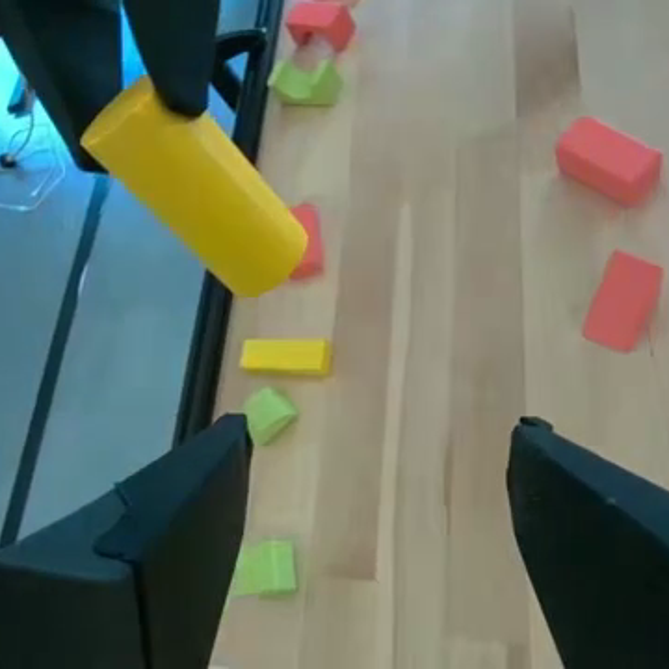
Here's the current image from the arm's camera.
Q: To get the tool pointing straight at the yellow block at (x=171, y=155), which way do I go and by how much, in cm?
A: 4.8 to the left / 4.8 up
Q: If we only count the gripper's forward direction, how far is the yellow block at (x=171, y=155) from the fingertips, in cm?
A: 6.0
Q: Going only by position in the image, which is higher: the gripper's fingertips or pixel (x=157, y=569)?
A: the gripper's fingertips
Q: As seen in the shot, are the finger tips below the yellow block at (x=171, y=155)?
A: yes
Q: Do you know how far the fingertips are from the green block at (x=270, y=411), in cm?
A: 34.1
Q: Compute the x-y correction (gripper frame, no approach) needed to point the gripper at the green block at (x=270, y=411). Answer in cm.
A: 5.0 to the left / 14.5 down
